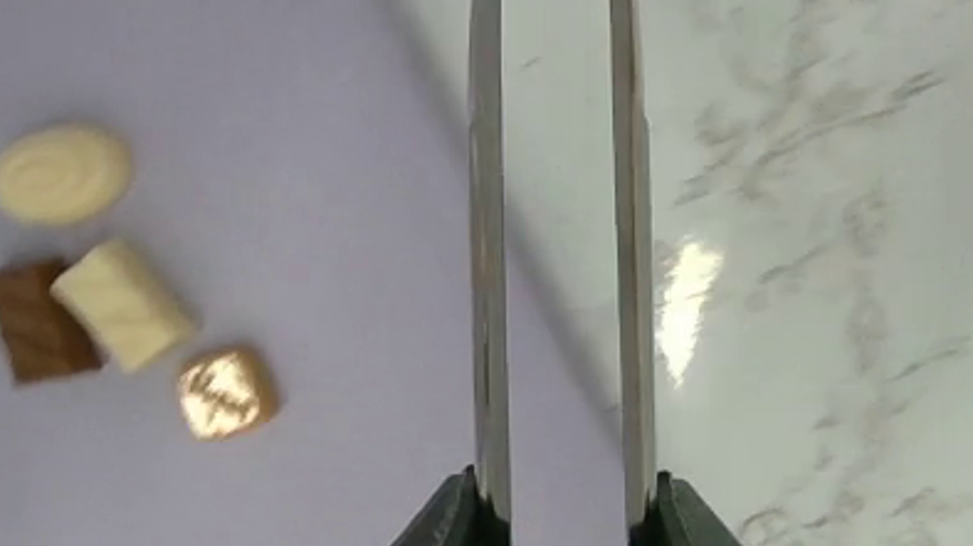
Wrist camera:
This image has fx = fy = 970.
<question>If the two vertical halves of the frame changed places, would the caramel square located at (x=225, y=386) be found to the right of the centre line?</question>
<answer>Yes.</answer>
<question>Would the caramel square get closer to the centre if the camera's view shifted left?</question>
<answer>Yes.</answer>
